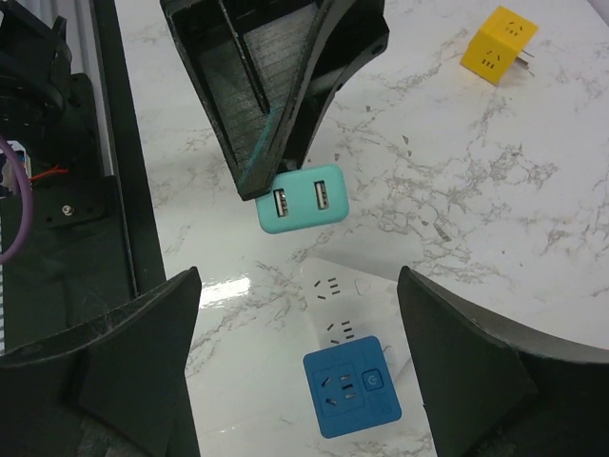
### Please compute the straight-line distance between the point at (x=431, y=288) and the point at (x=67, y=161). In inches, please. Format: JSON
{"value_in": 15.9}

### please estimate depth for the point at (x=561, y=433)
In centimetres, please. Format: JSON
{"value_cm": 6.0}

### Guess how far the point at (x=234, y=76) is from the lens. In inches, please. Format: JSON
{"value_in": 6.3}

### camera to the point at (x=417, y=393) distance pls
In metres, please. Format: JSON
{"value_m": 0.351}

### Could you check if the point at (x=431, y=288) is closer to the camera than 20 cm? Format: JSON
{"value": true}

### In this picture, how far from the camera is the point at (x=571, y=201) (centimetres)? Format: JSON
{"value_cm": 44.3}

